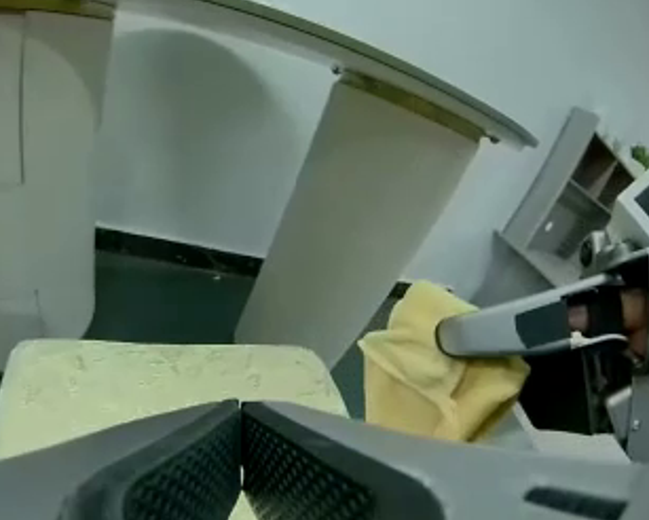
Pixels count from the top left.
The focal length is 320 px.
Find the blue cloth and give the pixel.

Not in frame

Is the separation between the seat at <144, 385> and the camera under 0.5 m? Return a boolean.

True

What is the depth value of the spot at <497, 163> (m)? Number only.

1.184

